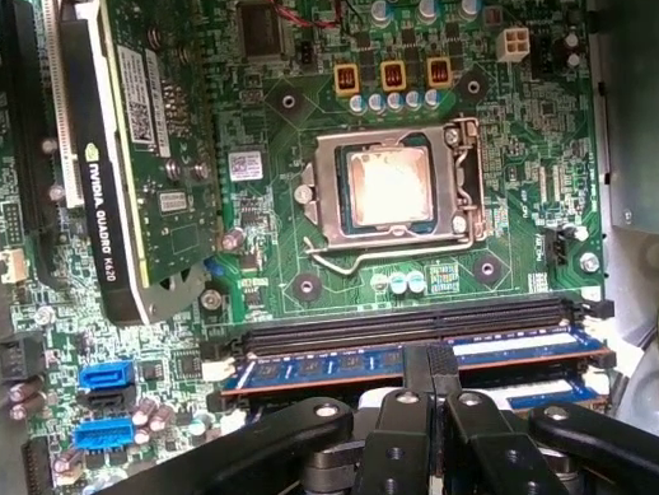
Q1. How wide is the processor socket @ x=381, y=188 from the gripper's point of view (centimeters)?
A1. Something like 5.1cm.

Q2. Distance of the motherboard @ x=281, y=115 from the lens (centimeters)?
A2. It's roughly 20.1cm from the lens.

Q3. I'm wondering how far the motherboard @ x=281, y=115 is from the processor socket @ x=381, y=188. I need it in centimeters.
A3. It's about 5.0cm.

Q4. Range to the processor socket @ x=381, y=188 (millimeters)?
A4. It's 201mm away.

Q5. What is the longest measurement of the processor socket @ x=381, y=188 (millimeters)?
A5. About 72mm.

